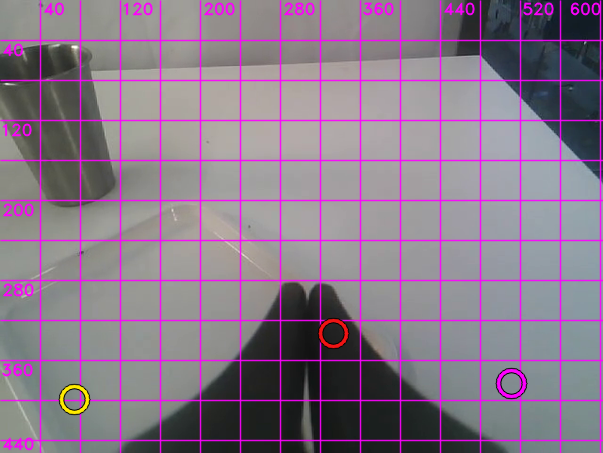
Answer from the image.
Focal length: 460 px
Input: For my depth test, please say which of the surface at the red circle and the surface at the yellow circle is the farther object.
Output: The farther one is the surface at the yellow circle.
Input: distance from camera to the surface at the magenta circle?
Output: Maybe 27.0 centimetres.
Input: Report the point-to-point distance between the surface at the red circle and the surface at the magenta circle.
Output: 22.6 centimetres or so.
